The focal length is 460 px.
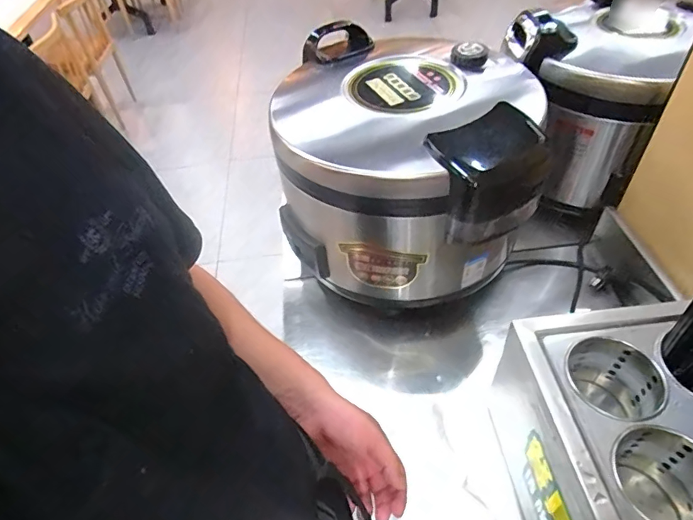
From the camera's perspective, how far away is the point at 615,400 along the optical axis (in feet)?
1.96

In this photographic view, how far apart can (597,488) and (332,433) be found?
0.840 ft

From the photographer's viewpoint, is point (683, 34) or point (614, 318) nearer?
point (614, 318)

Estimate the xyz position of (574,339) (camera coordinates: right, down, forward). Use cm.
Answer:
(28.2, 9.8, 56.8)

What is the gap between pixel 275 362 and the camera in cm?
49.7

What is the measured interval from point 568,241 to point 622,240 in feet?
0.34

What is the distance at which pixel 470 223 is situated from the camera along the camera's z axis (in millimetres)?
641

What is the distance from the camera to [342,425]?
474 millimetres

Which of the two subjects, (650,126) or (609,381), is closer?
(609,381)

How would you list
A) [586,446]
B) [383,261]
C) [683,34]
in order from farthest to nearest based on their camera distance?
1. [683,34]
2. [383,261]
3. [586,446]

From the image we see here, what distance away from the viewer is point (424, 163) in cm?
63.6

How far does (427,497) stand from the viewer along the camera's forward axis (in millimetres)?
600

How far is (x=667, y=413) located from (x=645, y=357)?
0.08 m

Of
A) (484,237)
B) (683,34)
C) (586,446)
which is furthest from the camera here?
(683,34)

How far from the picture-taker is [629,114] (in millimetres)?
795

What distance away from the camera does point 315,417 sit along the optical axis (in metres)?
0.48

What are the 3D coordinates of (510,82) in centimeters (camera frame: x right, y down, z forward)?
(29.5, -32.0, 82.8)

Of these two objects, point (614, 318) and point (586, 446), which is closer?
point (586, 446)

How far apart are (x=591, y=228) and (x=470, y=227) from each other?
0.46 m

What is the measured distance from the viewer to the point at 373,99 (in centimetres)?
74.1

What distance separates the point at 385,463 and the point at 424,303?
0.38m

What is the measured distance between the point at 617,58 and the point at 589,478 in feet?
2.67

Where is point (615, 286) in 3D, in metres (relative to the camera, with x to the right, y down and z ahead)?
(0.500, 0.048, 0.852)
